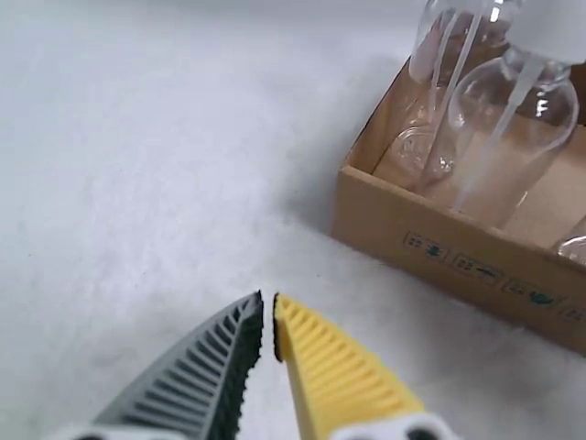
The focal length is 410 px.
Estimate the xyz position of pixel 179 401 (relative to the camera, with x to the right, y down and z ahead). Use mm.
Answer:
(-25, 38, 88)

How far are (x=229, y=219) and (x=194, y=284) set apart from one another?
5.0 cm

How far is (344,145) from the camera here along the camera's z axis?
12.19 inches

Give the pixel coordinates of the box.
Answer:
[459, 262]

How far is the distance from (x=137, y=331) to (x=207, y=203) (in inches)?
3.65

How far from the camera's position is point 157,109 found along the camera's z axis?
33.5 cm

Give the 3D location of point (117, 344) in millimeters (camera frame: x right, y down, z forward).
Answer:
(-99, 68, 230)

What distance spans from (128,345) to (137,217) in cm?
8.7

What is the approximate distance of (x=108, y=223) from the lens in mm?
278

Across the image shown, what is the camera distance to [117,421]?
0.084 metres

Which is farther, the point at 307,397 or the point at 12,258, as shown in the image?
the point at 12,258

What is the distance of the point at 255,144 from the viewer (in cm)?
31.1

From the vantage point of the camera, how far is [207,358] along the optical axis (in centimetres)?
10.4

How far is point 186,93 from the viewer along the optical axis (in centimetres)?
34.3

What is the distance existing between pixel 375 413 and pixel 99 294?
0.686 ft

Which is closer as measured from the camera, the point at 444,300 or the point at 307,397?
the point at 307,397

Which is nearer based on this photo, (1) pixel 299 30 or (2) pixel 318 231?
(2) pixel 318 231

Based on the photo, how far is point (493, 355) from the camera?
0.225 metres
